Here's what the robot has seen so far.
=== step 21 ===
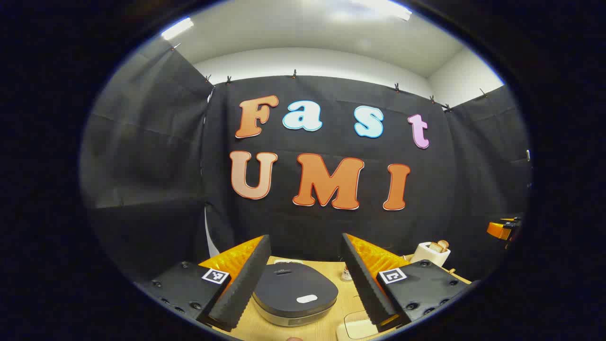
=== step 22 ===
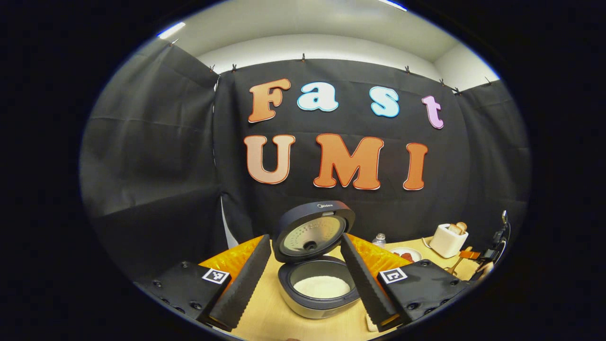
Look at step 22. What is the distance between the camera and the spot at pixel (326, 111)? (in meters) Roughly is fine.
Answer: 0.76 m
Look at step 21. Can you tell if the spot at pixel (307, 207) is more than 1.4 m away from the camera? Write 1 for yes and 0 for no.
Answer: 0
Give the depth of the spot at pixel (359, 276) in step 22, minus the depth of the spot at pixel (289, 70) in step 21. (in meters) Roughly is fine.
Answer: -0.79 m
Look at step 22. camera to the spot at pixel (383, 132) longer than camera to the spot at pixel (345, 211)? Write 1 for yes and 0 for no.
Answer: 1
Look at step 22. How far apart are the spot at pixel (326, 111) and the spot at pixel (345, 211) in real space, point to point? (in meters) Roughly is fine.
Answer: 0.64 m
